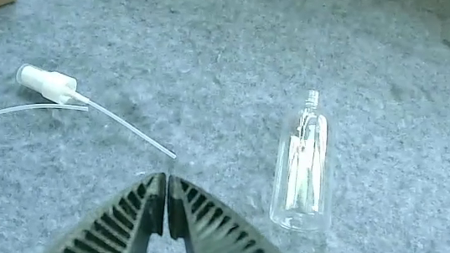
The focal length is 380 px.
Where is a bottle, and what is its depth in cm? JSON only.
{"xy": [301, 198], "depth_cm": 29.1}
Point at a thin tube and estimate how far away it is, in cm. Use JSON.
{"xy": [16, 108], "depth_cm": 29.0}
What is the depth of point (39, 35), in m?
0.326
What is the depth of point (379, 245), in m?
0.286
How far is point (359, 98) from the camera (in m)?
0.352
